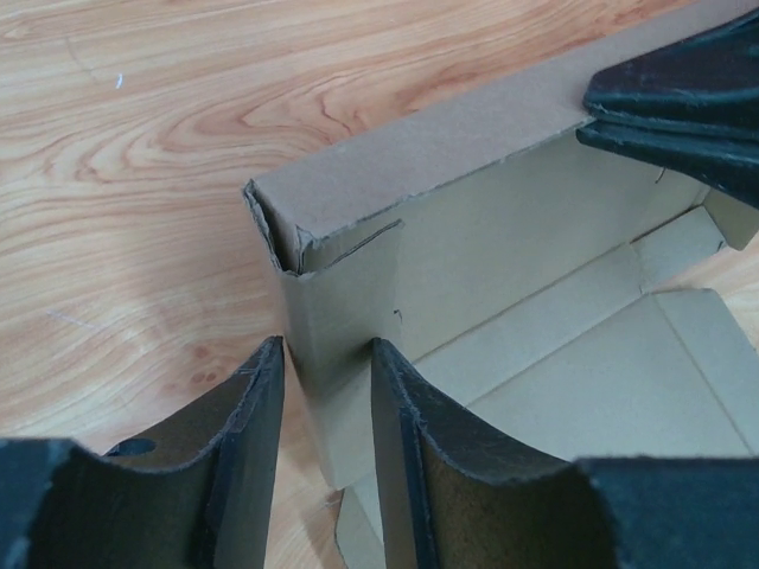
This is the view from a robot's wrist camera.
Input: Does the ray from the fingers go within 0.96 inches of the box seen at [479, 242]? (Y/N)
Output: N.
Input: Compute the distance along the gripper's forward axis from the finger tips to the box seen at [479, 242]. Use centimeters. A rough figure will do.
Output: 4 centimeters.
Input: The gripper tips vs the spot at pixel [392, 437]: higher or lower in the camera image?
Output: Higher.
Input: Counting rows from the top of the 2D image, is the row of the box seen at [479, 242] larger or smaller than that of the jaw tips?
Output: Smaller.
